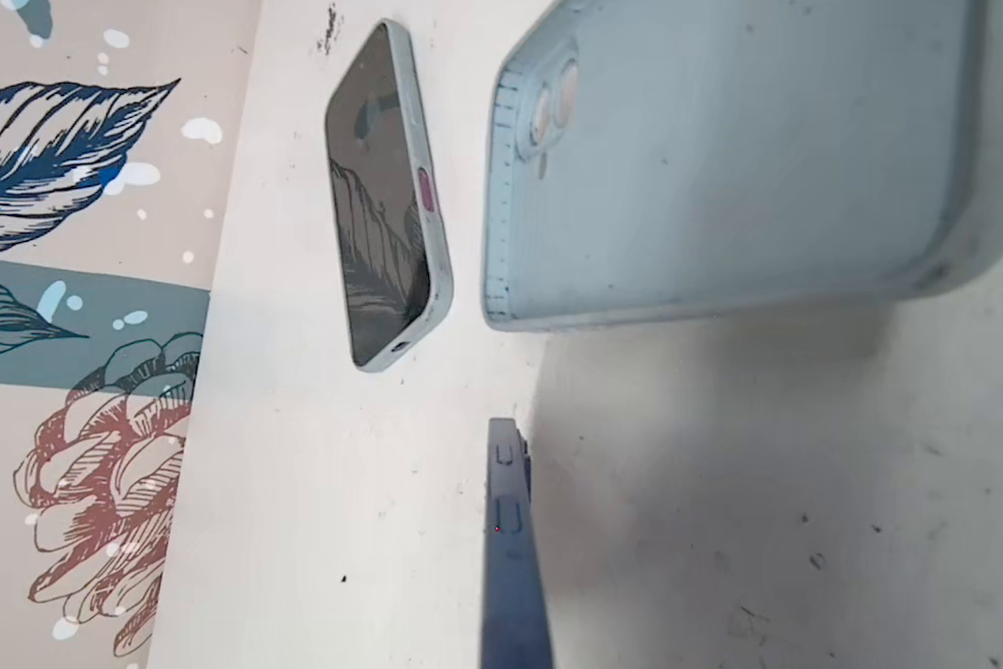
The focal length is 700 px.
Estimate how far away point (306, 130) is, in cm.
42.6
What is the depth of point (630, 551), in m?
0.203
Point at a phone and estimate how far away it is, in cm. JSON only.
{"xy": [395, 261], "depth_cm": 30.8}
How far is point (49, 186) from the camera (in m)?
0.490
